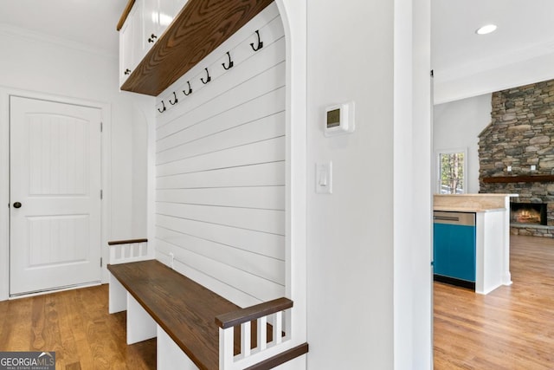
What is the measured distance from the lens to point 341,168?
3.68 feet

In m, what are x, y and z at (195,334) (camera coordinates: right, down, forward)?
(-0.37, 0.68, 1.43)

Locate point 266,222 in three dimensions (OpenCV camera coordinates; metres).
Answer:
(-0.05, 0.18, 1.52)

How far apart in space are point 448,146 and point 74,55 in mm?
8954

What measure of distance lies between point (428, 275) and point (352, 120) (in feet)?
2.66

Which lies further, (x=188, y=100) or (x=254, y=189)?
(x=188, y=100)

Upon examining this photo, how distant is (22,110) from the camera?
326 centimetres

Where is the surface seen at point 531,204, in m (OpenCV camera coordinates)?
(6.25, 0.47, 7.75)

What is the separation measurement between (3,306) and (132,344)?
1.75 metres

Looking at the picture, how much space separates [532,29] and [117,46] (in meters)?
4.83

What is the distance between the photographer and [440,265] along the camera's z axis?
12.3 feet

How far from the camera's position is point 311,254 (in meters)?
1.23

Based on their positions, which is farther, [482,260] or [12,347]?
[482,260]

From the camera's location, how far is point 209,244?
2055mm

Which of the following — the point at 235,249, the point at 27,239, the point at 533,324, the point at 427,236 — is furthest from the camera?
the point at 27,239

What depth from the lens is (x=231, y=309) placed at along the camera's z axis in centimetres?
172

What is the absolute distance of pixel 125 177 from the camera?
386cm

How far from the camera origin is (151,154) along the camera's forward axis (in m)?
2.98

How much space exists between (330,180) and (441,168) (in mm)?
9265

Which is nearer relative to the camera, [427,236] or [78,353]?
[427,236]

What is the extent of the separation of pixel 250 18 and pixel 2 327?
2.98 m

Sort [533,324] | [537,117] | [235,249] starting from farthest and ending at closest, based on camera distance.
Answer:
1. [537,117]
2. [533,324]
3. [235,249]

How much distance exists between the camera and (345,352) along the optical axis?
3.58 feet
